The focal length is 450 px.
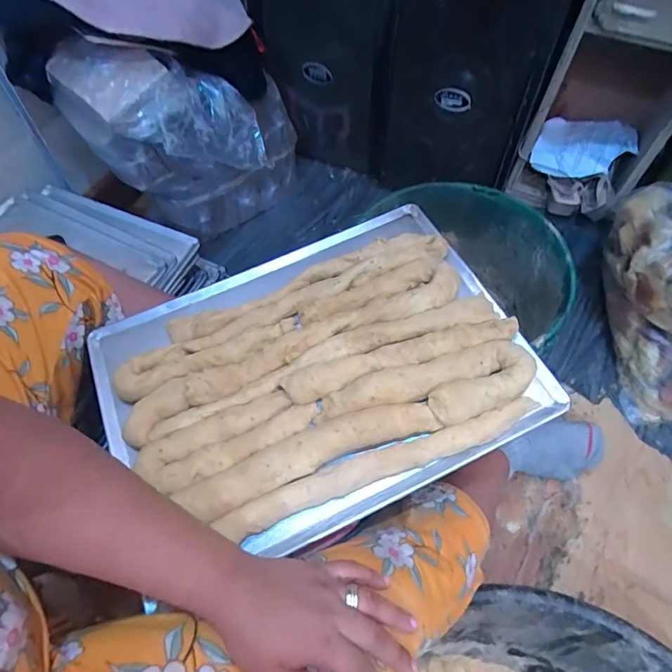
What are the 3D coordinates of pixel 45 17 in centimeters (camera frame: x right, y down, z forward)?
(-42.2, -46.2, 65.3)

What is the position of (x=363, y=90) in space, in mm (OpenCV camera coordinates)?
(56, -505, 922)

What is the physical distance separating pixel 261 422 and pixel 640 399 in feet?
2.25

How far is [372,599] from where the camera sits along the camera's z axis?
14.00 inches

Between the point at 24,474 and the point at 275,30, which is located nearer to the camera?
the point at 24,474

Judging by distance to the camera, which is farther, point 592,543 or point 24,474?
point 592,543

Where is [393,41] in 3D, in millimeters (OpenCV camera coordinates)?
(104, -527, 804)

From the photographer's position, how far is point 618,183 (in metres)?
0.91

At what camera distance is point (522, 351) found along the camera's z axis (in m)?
0.47

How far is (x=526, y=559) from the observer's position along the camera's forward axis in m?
0.68

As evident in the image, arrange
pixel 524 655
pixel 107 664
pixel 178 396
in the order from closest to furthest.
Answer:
1. pixel 107 664
2. pixel 178 396
3. pixel 524 655

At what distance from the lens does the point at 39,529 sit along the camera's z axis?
28.6 cm

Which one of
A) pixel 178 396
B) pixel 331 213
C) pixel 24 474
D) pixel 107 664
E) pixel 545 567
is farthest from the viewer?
pixel 331 213

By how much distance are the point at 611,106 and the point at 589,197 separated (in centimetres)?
29.3

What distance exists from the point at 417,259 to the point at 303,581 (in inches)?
14.21

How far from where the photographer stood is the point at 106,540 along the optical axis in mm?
304

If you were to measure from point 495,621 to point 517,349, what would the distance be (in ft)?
1.13

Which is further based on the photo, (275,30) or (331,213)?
(331,213)

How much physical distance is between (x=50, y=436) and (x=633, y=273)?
2.676 ft

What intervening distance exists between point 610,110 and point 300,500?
3.771ft

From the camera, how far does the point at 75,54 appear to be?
67.9 centimetres

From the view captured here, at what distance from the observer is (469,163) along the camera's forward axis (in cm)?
88.0

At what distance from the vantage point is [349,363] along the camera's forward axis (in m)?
0.48
